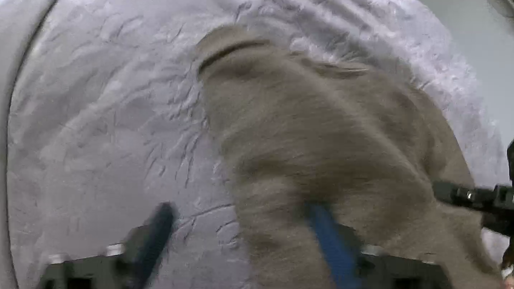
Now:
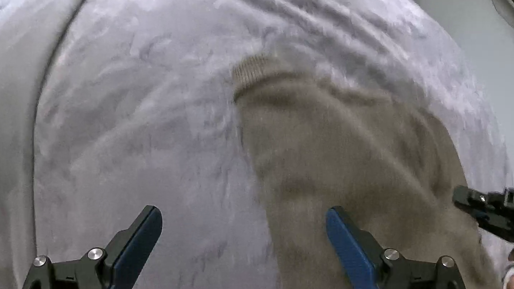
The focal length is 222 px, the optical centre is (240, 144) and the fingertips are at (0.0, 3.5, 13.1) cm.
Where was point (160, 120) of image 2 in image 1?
[126, 100]
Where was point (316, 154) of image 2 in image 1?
[288, 128]
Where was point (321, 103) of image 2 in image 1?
[291, 74]
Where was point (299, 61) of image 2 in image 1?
[272, 35]
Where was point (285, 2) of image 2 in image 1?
out of view
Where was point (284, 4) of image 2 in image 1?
out of view
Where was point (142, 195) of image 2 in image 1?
[108, 178]
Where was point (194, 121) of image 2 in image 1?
[159, 100]
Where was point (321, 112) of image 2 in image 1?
[291, 83]
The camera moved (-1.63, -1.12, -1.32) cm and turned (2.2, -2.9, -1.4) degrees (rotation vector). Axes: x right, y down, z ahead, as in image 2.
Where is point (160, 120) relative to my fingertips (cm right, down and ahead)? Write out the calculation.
Match in image 1: (126, 100)
Lens distortion: too large to triangulate
Depth ≈ 18.4 cm
Right of the camera ≈ -6.9 cm
Down from the camera ≈ -2.0 cm
From the fingertips = (right, down, depth) − fingertips = (-6.9, -2.0, 18.4) − (0.0, 3.5, 13.1) = (-6.9, -5.5, 5.3) cm
Between the fingers? no
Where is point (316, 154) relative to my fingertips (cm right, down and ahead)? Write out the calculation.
Match in image 1: (288, 128)
Lens distortion: too large to triangulate
Depth ≈ 15.5 cm
Right of the camera ≈ 5.6 cm
Down from the camera ≈ 0.8 cm
From the fingertips = (right, down, depth) − fingertips = (5.6, 0.8, 15.5) − (0.0, 3.5, 13.1) = (5.6, -2.7, 2.4) cm
Between the fingers? no
